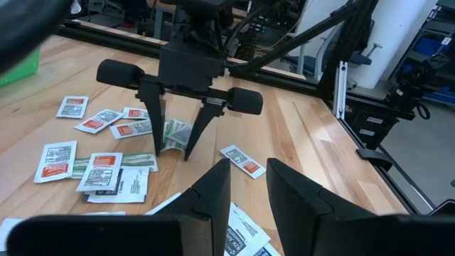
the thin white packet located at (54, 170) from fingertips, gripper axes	Left 18.9 cm, down 6.2 cm, forward 10.7 cm.
